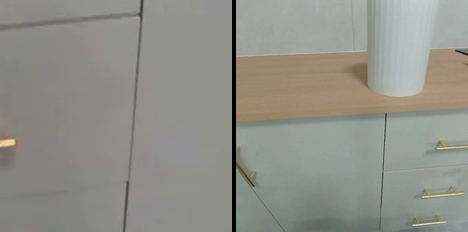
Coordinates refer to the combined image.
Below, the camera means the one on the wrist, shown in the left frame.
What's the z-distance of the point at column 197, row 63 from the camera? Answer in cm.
46.3cm
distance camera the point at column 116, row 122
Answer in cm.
48.9cm
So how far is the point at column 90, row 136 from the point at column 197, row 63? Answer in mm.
134mm
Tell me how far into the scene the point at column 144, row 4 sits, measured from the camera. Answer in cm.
40.4cm
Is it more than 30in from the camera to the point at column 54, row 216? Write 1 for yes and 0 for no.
0
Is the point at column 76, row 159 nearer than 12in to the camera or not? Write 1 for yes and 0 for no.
0
